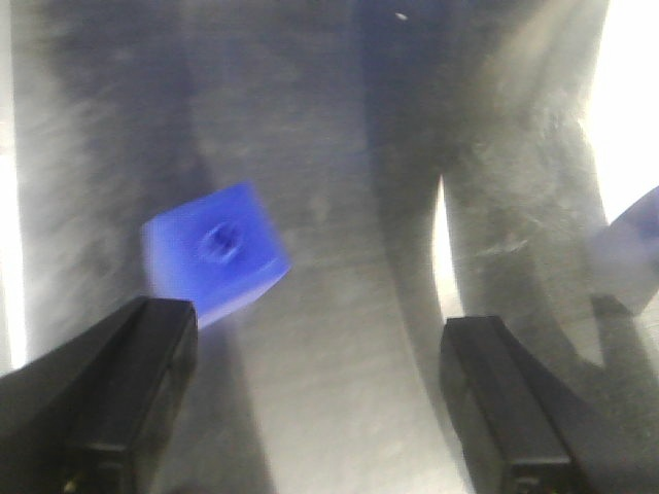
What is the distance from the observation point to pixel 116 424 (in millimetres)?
76

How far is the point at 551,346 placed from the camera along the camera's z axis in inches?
13.07

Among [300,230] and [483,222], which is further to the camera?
[483,222]

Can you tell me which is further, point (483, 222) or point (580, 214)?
point (580, 214)

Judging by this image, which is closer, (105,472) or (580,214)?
(105,472)

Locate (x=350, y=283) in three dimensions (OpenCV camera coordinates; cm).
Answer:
(1.9, 3.4, 29.7)

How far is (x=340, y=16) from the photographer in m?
0.359

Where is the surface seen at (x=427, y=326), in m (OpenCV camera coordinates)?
(0.065, 0.061, 0.305)

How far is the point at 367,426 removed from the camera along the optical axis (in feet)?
0.904

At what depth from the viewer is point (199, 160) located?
0.290 metres

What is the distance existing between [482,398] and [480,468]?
0.040 feet

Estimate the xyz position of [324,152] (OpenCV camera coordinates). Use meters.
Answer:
(0.004, -0.045, 0.319)

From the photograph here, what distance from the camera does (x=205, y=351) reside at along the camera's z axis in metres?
0.259

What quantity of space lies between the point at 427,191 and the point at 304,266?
0.102 m

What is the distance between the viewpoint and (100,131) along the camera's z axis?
0.277m

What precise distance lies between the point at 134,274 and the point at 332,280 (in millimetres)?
108

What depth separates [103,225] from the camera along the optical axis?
10.32 inches

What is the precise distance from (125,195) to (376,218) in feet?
0.479

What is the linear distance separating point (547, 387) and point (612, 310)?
321mm

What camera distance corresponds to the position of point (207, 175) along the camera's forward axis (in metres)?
0.289

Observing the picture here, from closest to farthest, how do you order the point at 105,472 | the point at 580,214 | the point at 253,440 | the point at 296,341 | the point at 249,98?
the point at 105,472 < the point at 253,440 < the point at 296,341 < the point at 249,98 < the point at 580,214

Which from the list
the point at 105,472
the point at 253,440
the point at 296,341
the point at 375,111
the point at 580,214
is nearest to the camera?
the point at 105,472

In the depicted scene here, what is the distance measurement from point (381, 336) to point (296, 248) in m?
0.071
